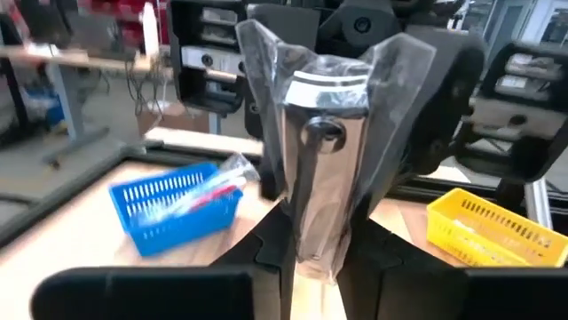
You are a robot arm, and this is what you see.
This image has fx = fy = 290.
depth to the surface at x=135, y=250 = 1.2 ft
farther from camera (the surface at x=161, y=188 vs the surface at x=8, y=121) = the surface at x=8, y=121
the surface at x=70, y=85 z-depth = 7.4 ft
